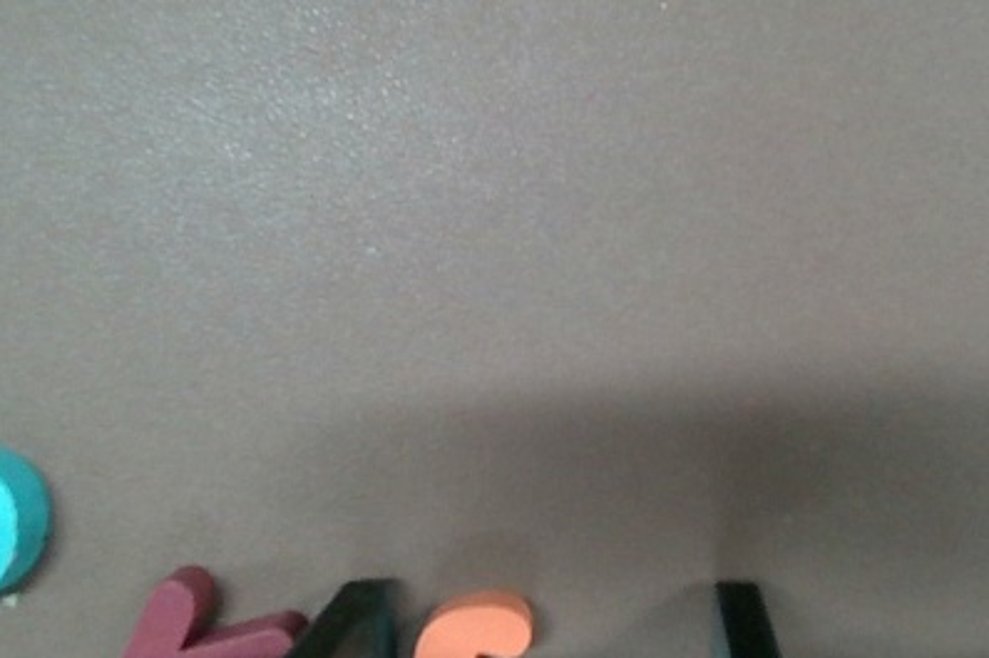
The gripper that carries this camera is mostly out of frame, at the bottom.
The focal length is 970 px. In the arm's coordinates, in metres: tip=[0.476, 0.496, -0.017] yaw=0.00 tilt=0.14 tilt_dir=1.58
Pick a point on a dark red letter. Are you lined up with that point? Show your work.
Dark red letter: pixel (190, 639)
Where the gripper would land: (554, 631)
Offset right in the image ≈ -0.054 m
Offset up in the image ≈ 0.006 m
Image right, in the arm's axes = (cos(yaw), sin(yaw)) = (cos(0.00), sin(0.00)) = (1.000, 0.000)
Image up, in the arm's axes = (-sin(yaw), cos(yaw)) = (0.000, 1.000)
Move = offset right · image right + offset up · image up = -0.054 · (1.000, 0.000) + 0.006 · (0.000, 1.000) = (-0.054, 0.006) m
New position = tip + move = (0.476, 0.496) + (-0.054, 0.006) = (0.422, 0.502) m
Distance to move = √((-0.054)² + 0.006²) = 0.054 m
Lined up (within 0.02 m)? 0.054 ≥ 0.02, so no
